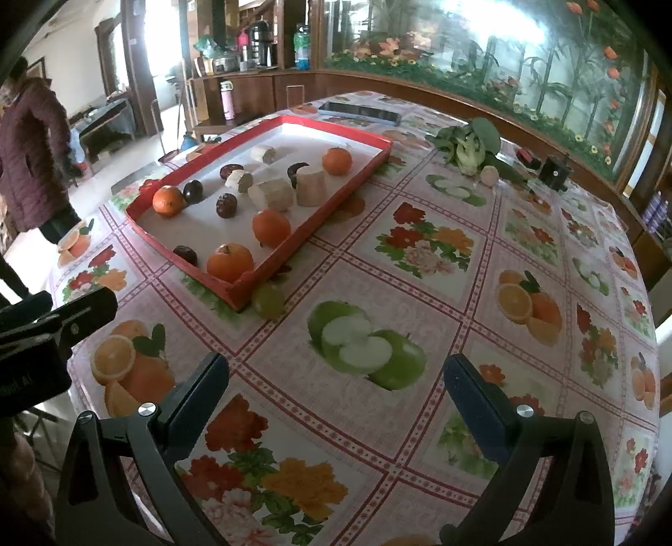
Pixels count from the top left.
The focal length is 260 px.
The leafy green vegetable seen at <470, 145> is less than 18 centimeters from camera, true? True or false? false
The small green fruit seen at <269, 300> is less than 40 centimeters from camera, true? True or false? true
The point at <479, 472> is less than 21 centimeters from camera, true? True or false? true
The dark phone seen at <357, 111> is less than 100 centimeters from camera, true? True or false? true
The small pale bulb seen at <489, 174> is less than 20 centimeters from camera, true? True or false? false
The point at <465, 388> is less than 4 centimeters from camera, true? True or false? false
